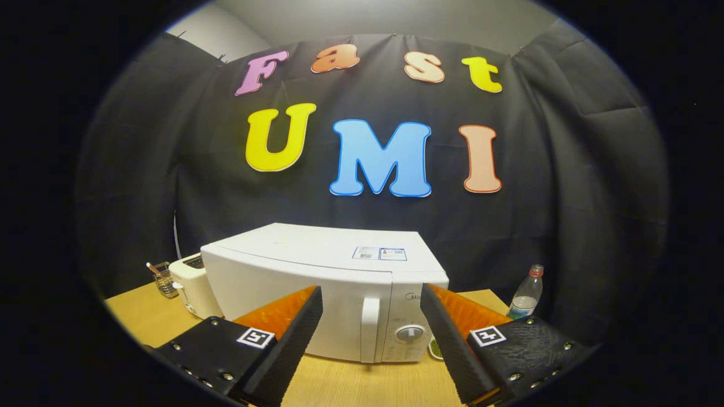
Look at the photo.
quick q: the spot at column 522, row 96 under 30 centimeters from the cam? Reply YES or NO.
NO

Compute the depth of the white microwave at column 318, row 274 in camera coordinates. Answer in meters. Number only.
0.227

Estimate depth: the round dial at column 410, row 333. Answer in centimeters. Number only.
21.9

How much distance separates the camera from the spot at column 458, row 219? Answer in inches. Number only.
25.5

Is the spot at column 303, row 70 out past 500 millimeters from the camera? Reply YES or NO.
YES

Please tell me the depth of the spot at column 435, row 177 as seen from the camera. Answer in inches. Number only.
26.1

